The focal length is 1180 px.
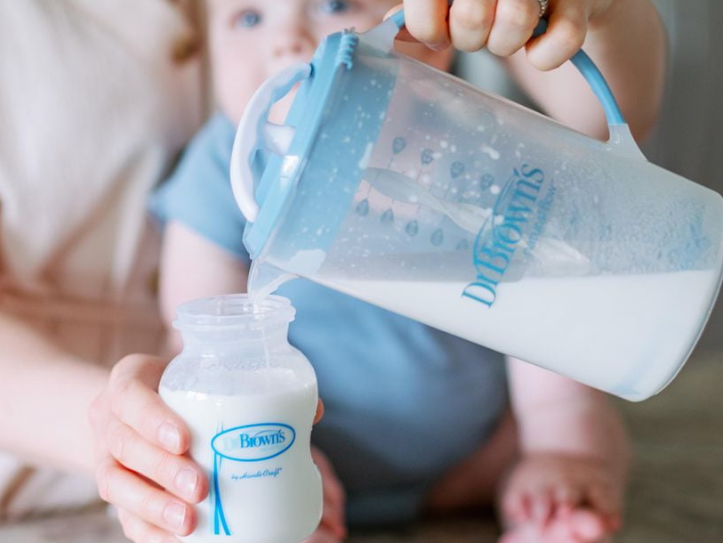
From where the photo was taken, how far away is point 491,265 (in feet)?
2.01

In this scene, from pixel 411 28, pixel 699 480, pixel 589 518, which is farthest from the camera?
pixel 699 480

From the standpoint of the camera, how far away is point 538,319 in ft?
2.07

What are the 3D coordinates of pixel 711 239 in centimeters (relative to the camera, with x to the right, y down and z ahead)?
(20, -2, 67)

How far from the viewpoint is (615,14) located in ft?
2.47

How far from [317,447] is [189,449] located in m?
0.35

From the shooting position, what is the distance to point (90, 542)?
1.03 metres

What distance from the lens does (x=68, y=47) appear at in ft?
3.33

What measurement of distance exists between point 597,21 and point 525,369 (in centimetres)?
37

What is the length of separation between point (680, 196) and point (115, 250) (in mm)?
581

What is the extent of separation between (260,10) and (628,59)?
0.99 ft

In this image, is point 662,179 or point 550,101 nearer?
point 662,179

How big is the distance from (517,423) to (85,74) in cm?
49

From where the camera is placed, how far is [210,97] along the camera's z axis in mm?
1092

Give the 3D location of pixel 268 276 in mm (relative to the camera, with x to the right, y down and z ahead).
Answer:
(-50, 3, 639)

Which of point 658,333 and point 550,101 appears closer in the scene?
point 658,333

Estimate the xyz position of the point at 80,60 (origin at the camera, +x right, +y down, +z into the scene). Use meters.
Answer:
(-0.24, -0.18, 1.02)

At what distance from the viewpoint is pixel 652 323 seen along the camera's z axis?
65cm

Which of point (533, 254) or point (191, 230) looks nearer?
point (533, 254)

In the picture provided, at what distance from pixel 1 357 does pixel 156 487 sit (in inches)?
10.8

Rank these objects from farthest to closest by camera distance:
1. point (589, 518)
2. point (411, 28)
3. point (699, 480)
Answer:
point (699, 480), point (589, 518), point (411, 28)

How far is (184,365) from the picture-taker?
26.0 inches

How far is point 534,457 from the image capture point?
1.01m
